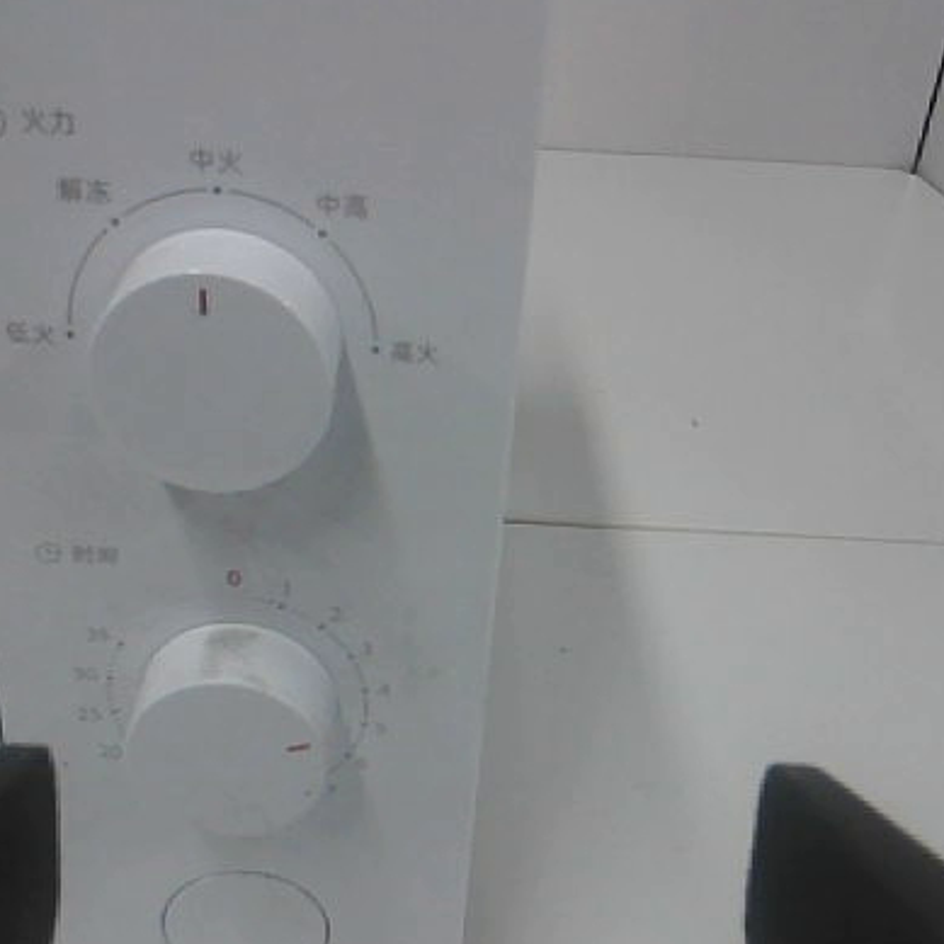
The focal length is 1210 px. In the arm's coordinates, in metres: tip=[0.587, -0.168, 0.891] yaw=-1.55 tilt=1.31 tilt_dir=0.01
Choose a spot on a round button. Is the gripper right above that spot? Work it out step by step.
Round button: pixel (243, 928)
Spot straight below the gripper: below the image
Error right in the image: about -0.029 m
Error up in the image: about 0.082 m
Image right, in the arm's axes = (cos(yaw), sin(yaw)) = (cos(-1.55), sin(-1.55)) = (0.021, -1.000)
Image up, in the arm's axes = (-sin(yaw), cos(yaw)) = (1.000, 0.021)
Move = error right * image right + error up * image up = -0.029 * (0.021, -1.000) + 0.082 * (1.000, 0.021) = (0.081, 0.031) m
Target = tip + move = (0.587, -0.168) + (0.081, 0.031) = (0.668, -0.137) m
Distance to move = sqrt(0.081^2 + 0.031^2) = 0.087 m
Lined up (within 0.02 m)? 0.087 >= 0.02, so no
